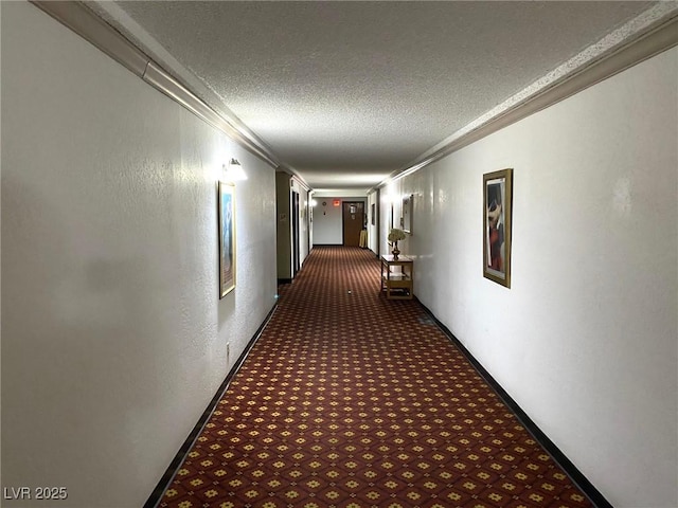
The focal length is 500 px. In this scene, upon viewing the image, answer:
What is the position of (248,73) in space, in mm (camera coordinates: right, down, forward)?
(-560, -1116, 3107)

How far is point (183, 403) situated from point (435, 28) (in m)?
2.73

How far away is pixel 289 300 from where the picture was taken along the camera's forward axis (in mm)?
9102

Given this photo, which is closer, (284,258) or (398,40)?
(398,40)

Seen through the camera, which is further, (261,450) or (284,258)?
(284,258)

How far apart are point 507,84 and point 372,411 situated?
2662 millimetres

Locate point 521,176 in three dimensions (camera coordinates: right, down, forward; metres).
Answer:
(1.41, -0.60, 3.87)

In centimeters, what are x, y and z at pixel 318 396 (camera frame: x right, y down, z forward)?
(-18, 124, 439)

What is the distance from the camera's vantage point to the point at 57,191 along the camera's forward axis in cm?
175

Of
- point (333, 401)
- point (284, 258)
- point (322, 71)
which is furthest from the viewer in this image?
point (284, 258)

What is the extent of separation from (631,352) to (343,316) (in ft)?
17.8

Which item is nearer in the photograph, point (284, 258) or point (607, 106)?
point (607, 106)

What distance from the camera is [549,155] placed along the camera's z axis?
3.34m

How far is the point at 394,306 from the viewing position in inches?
336

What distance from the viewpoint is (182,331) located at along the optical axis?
3307 millimetres

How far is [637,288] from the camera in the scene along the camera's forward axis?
2.35m

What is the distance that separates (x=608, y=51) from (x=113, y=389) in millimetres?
2826

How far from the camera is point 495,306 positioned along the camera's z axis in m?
4.58

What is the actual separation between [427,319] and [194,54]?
222 inches

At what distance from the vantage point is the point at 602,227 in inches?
105

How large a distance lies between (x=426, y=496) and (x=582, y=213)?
1847 mm

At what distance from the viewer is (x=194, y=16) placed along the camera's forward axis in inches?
85.4

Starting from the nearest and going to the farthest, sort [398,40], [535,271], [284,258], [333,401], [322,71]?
[398,40] < [322,71] < [535,271] < [333,401] < [284,258]
